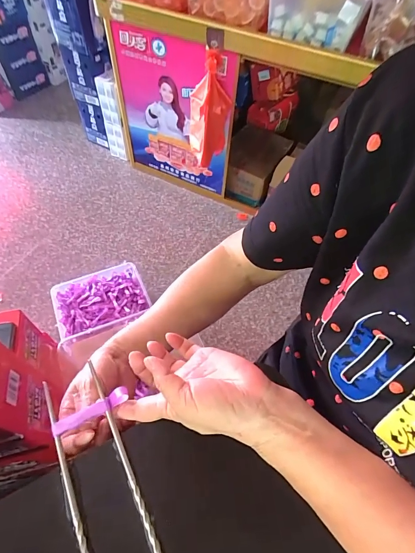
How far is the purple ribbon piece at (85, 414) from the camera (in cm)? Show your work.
Edges: (52, 433), (127, 391)
Real span ≈ 8.1 cm
Span in the image = √((127 − 52)² + (433 − 391)²) = 86 px
Focal length ≈ 310 px
Distance = focal length × real span / span in the image = 310 × 8.1 / 86 = 29.2 cm
